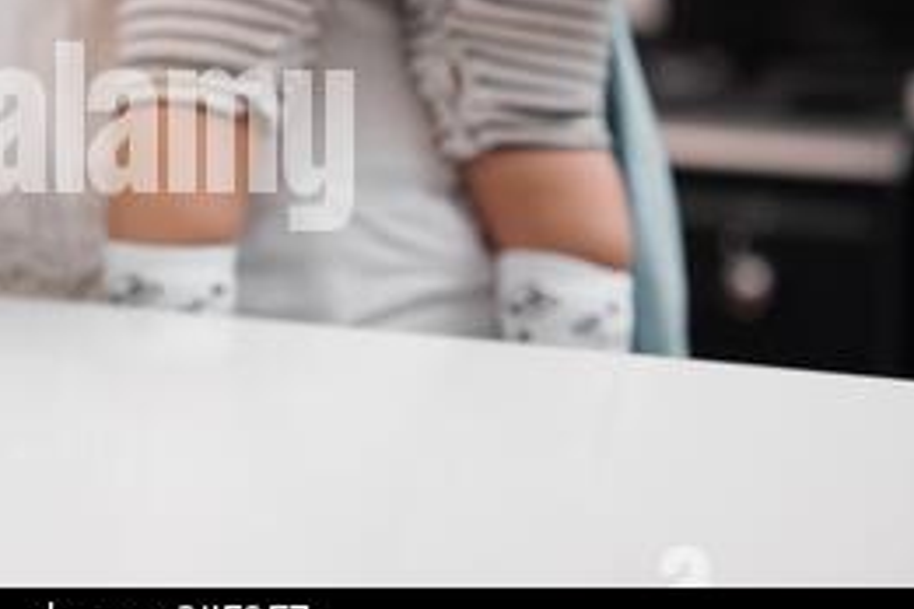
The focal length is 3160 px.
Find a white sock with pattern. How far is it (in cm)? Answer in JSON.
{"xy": [173, 278], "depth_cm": 141.7}
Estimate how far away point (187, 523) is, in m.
1.290
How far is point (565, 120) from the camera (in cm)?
146.1
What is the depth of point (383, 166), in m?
1.436
